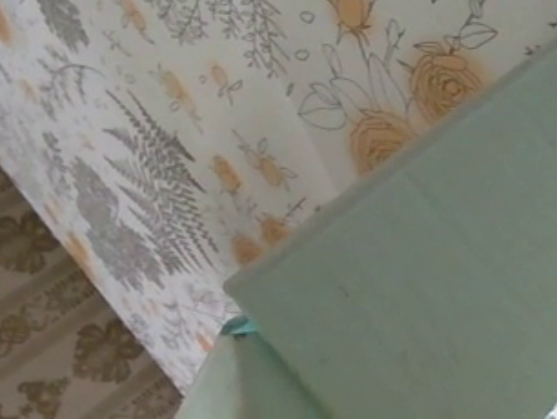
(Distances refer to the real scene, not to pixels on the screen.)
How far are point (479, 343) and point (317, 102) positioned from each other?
15.4 centimetres

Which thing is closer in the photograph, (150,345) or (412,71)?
(412,71)

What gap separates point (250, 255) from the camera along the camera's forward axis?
1.164 ft

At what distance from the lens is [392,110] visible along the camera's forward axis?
208 millimetres

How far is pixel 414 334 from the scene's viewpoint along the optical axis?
91 mm

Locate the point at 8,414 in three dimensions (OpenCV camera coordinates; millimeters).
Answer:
(-254, 194, 707)

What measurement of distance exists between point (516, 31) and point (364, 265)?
9.2 centimetres

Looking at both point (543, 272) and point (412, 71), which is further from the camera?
point (412, 71)

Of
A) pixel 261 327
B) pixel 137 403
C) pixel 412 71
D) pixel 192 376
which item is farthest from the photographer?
pixel 137 403

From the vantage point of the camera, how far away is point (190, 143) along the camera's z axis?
335mm

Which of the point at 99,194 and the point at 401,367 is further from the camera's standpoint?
the point at 99,194

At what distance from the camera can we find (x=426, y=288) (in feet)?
0.305

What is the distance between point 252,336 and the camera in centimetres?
8.8

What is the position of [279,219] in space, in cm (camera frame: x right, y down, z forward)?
(0.1, 0.4, 30.9)

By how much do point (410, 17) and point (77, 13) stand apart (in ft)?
0.713

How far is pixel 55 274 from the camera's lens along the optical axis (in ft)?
2.503

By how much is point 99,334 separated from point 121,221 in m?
0.294

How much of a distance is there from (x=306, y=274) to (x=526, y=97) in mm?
47

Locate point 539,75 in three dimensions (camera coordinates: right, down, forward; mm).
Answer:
(42, -22, 110)

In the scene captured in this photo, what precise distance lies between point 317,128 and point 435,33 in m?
0.074

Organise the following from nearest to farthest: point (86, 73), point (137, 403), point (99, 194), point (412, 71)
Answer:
point (412, 71) < point (86, 73) < point (99, 194) < point (137, 403)

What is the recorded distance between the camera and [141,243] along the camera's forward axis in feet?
1.606

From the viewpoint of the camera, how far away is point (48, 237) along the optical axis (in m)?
0.774
